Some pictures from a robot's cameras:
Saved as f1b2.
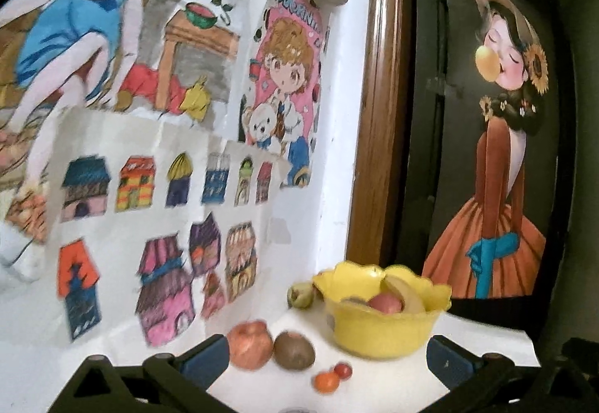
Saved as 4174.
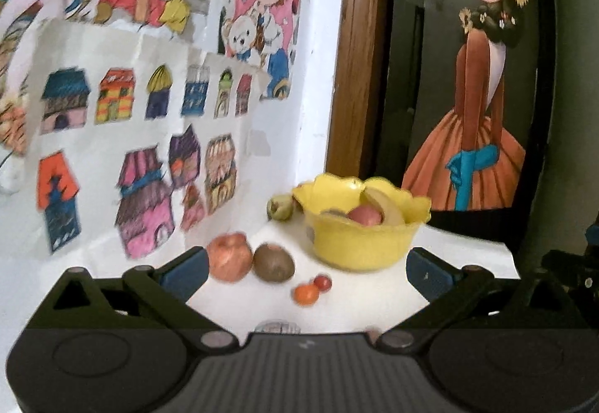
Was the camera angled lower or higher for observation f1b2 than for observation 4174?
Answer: higher
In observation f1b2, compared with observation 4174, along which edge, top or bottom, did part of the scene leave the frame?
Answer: bottom
